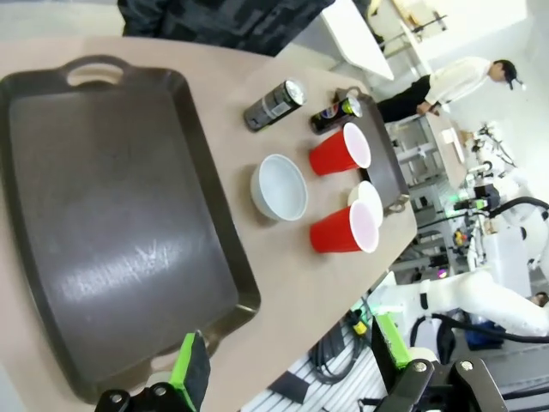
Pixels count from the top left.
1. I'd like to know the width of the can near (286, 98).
4.9 centimetres.
